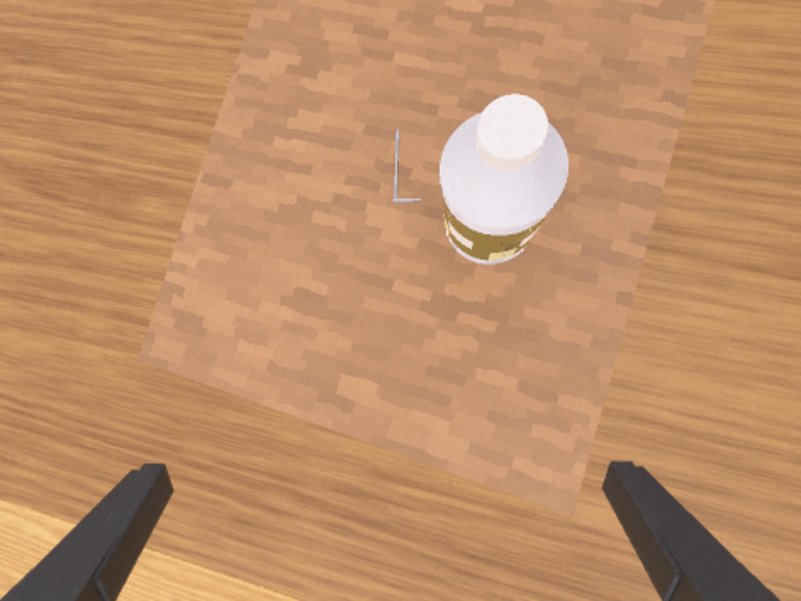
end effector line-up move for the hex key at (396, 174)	7 millimetres right, 20 millimetres up
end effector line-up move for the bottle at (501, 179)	55 millimetres right, 42 millimetres up
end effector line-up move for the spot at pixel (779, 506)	258 millimetres right, 164 millimetres down
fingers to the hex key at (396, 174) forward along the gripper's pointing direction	282 millimetres
